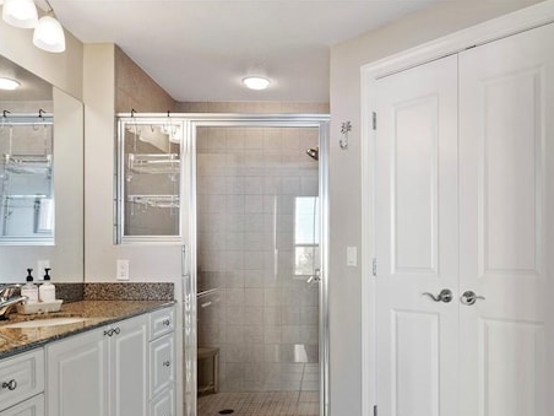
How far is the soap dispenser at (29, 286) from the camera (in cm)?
218.8
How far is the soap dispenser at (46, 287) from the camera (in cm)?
225.4
